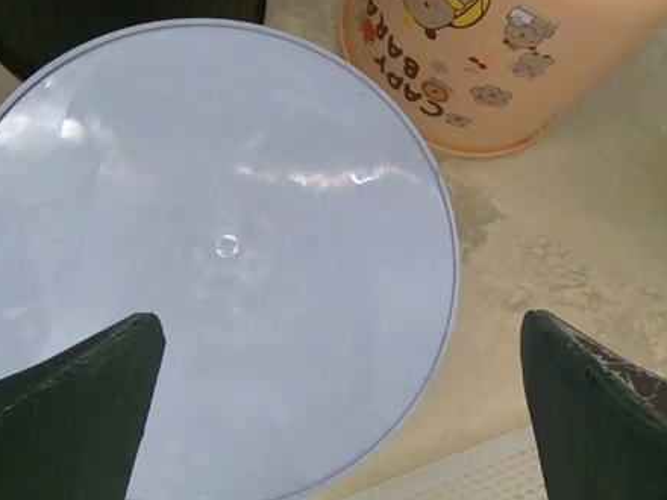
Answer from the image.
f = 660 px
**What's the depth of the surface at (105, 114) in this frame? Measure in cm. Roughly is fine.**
25

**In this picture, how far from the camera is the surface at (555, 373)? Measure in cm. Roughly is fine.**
12

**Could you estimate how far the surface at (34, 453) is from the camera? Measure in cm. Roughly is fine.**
9

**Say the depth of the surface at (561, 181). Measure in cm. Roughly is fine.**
62

